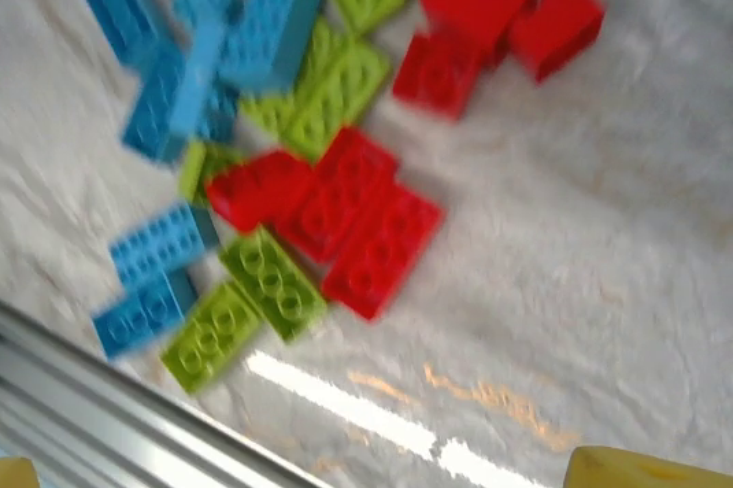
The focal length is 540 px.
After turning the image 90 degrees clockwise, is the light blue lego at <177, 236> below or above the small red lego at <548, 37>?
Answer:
above
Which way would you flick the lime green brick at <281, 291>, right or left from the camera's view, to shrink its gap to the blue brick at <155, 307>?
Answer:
left
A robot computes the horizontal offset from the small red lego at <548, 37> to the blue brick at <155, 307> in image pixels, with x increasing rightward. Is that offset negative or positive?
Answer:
negative
